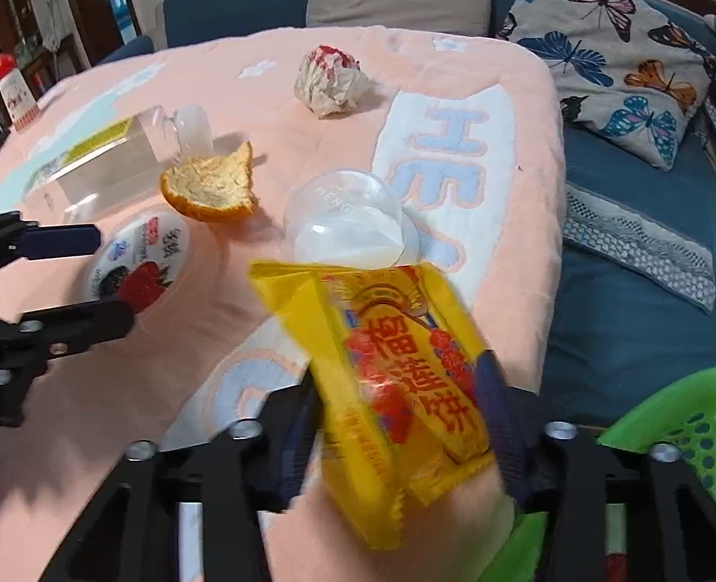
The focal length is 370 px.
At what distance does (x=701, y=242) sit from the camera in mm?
477

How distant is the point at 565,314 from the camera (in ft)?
1.50

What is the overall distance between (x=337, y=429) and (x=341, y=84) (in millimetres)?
229

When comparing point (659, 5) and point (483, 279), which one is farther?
point (659, 5)

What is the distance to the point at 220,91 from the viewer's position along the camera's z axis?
0.32 m

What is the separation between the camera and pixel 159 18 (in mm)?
1205

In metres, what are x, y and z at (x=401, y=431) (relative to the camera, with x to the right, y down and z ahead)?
(0.011, 0.039, 0.097)

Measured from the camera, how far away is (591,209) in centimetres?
56.2

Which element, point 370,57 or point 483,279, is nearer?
point 483,279

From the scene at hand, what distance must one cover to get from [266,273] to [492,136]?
183 mm

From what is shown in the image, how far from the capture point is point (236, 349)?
0.529 ft

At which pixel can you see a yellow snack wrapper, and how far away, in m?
(393, 358), 0.112 m

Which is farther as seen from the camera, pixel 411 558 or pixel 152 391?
pixel 152 391

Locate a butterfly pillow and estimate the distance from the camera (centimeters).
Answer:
(608, 53), 59.9 centimeters

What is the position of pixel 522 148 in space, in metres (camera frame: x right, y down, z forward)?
(0.106, -0.093, 0.211)

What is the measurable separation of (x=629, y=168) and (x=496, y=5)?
1.943 feet

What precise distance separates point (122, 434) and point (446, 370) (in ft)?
0.51

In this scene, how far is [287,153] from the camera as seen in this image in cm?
23.6

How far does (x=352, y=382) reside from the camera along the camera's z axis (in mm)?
101

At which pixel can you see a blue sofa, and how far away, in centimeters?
(626, 310), 44.0 centimeters
